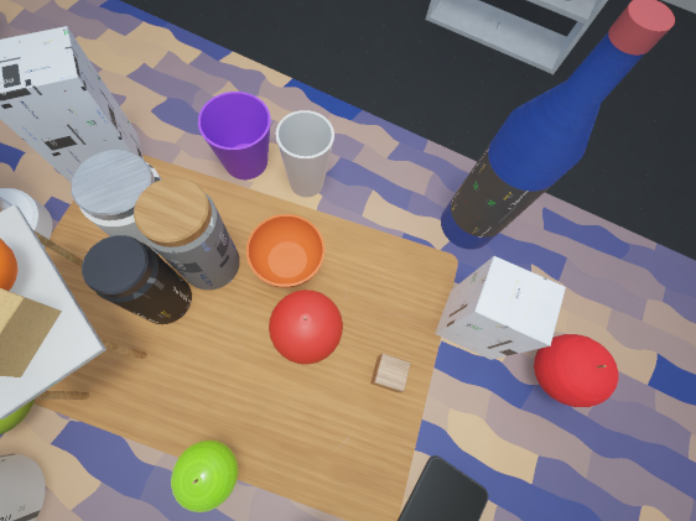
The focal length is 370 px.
The box seen at column 0, row 334 and the bottle seen at column 549, row 131: which is further from the camera?
The bottle
Estimate how far from the lens the jar seen at column 187, row 232 is. (in cm)
About 33.1 cm
From the camera's point of view, is pixel column 222, row 260 or pixel column 156, row 100 farther away?
Pixel column 156, row 100
Of pixel column 58, row 157 and pixel column 5, row 219, which lies nearer to the camera?
Pixel column 5, row 219
Check if pixel column 34, row 165 is closer to camera than pixel column 43, row 329. Write 1 for yes and 0 for no.
0
